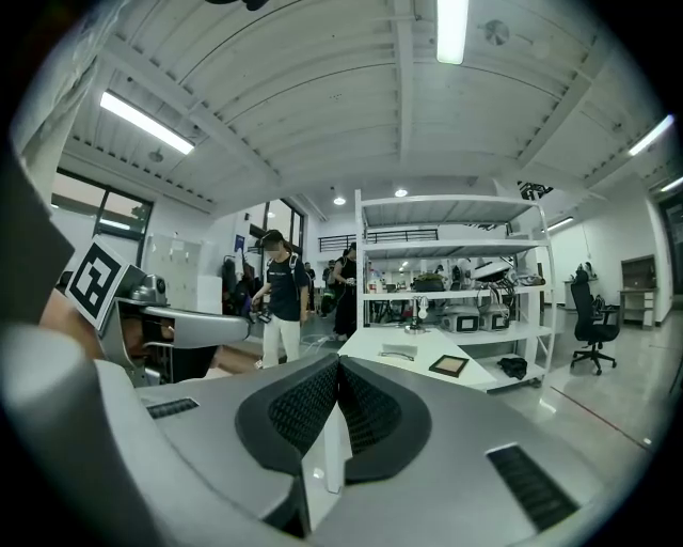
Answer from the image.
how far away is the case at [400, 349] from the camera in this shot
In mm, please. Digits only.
620
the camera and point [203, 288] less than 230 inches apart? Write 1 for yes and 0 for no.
1
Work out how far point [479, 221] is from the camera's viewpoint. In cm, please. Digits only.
155
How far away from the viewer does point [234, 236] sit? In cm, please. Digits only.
348
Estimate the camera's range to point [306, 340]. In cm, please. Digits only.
233
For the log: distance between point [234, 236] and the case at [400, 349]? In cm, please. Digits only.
424
